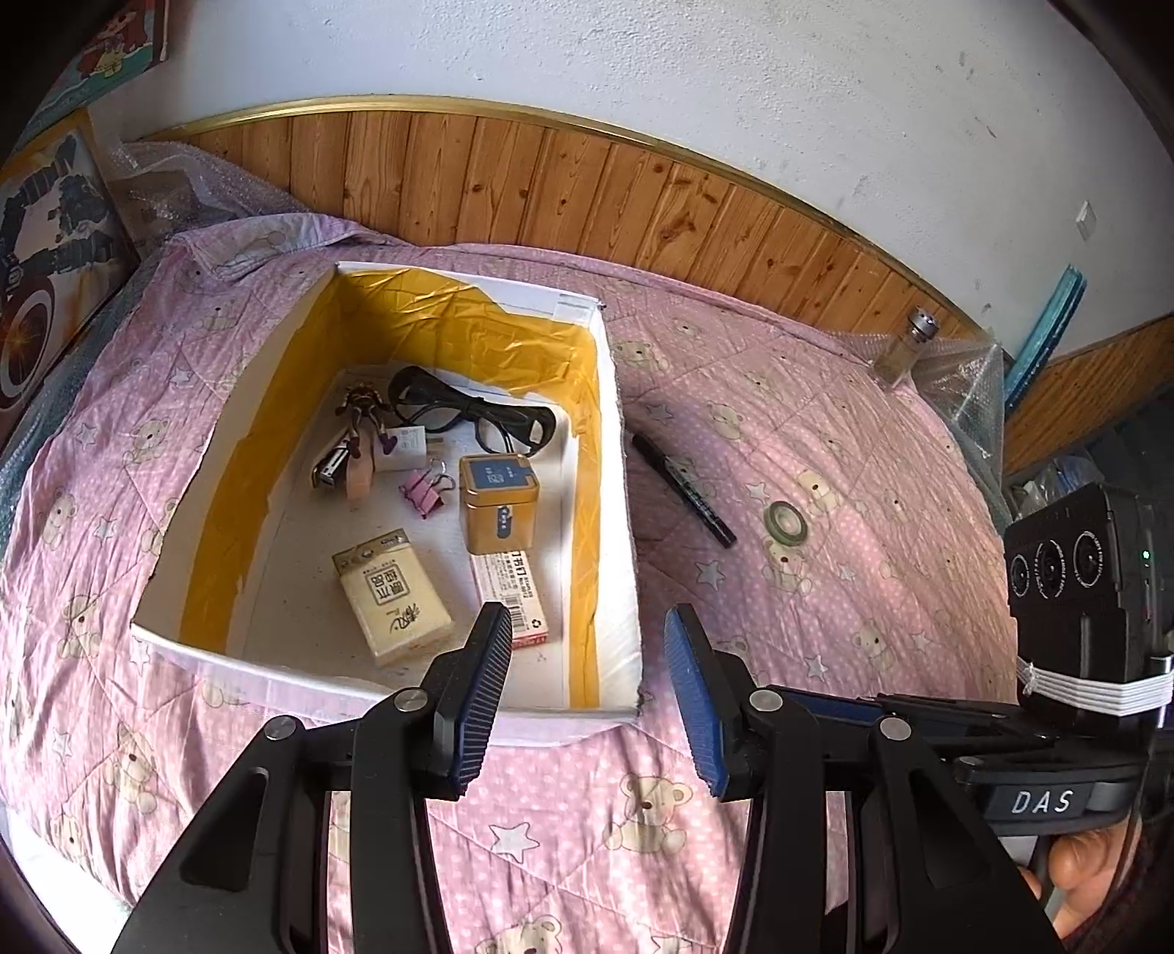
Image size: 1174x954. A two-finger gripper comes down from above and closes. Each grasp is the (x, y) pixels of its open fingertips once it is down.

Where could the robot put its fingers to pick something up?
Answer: [[342, 624], [442, 578]]

